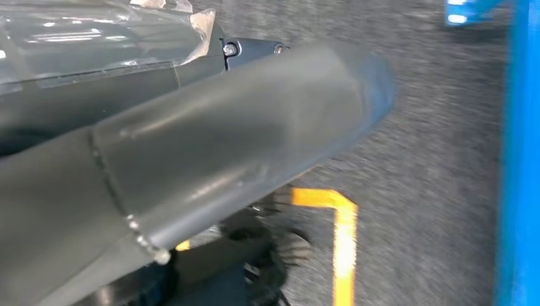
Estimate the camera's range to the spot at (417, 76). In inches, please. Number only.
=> 8.3
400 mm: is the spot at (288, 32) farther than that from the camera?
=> no
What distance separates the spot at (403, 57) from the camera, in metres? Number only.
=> 0.210
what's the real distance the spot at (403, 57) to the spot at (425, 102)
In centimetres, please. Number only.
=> 3.9
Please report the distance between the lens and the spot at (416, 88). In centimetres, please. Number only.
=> 21.2
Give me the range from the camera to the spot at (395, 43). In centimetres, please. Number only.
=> 20.9
